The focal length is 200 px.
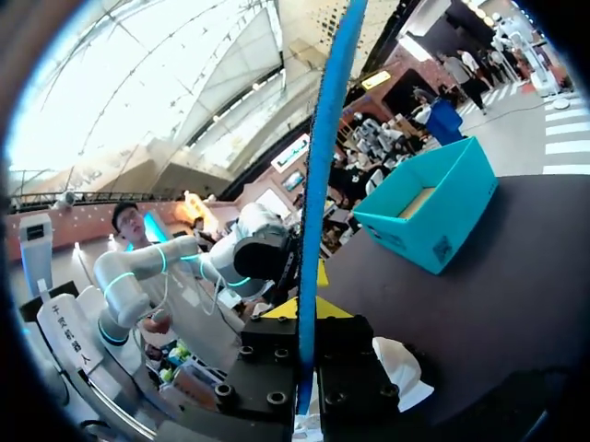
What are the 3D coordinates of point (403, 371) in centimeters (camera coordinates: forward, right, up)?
(14.6, 10.2, -15.5)

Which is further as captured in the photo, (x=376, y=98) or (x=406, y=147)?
(x=376, y=98)

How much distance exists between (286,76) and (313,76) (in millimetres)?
1179

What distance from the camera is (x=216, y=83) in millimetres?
3717

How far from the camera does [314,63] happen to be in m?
4.835

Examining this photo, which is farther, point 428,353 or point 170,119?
point 170,119

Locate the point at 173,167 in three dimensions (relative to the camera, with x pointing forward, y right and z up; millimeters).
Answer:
(4665, -4066, 1805)

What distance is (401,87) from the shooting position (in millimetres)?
4668

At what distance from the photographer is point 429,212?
0.293m

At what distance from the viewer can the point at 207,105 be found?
4165 millimetres

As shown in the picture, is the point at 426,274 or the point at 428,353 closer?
the point at 428,353

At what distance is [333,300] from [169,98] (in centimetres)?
526.2

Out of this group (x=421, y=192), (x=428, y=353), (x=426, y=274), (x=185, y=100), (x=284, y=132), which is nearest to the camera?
(x=428, y=353)

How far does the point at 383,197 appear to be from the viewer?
0.650m

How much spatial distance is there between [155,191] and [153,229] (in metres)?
4.984

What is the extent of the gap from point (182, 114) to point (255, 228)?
549.9 cm

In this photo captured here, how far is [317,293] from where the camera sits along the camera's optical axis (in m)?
0.679

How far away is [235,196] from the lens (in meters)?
7.426

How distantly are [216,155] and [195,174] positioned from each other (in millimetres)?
981

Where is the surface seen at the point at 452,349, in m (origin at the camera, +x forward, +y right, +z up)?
(0.173, 0.202, -0.172)

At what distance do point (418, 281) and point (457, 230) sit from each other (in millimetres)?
133

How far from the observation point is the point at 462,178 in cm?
28.8

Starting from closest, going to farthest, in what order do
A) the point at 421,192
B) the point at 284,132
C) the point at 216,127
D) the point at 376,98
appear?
1. the point at 421,192
2. the point at 216,127
3. the point at 376,98
4. the point at 284,132
